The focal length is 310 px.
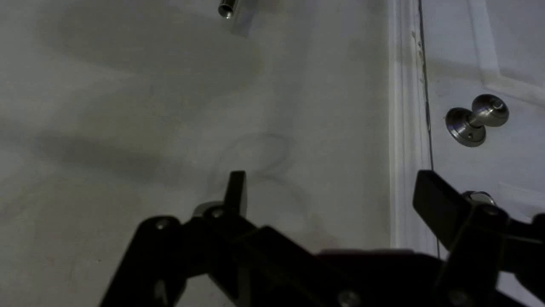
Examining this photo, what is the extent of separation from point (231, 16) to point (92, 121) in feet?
0.736

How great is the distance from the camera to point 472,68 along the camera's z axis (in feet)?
1.643

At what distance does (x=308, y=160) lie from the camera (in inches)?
15.45

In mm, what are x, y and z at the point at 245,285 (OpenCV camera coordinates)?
(-9, 41, 99)

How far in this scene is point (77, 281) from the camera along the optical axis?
301mm

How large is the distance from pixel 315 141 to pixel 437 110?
7.84 inches

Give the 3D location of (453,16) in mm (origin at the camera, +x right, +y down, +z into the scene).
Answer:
(305, -236, 533)

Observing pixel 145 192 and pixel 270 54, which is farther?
pixel 270 54

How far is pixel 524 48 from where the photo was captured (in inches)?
21.26

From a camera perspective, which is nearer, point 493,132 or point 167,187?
point 167,187

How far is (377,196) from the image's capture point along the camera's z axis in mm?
393

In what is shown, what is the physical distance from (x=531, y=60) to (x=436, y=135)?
26.4 cm

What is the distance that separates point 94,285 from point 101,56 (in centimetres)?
26.7

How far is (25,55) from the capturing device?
0.370 meters

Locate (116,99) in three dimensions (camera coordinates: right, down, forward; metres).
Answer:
(-0.190, -0.066, 0.375)

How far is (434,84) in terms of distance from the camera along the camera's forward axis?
0.473 metres

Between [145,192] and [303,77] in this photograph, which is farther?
[303,77]

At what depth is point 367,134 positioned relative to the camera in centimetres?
42.0

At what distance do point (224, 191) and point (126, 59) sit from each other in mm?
211

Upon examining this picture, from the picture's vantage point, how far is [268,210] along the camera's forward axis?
14.20 inches

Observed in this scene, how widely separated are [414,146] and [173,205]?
0.320 m
